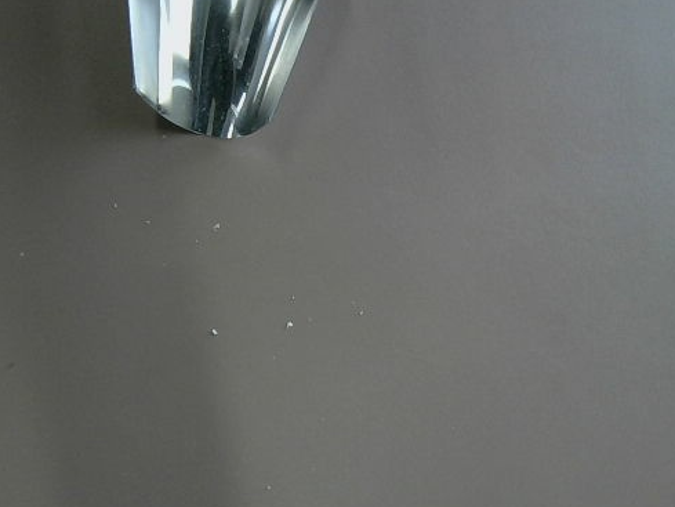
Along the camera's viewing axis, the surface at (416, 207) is 33.4 cm out.
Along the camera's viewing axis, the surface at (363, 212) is 33.4 cm out.
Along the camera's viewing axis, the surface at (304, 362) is 34.0 cm out.
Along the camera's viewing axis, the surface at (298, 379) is 34.0 cm out.
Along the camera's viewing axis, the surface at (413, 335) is 33.9 cm out.
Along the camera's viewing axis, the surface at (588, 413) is 34.4 cm out.
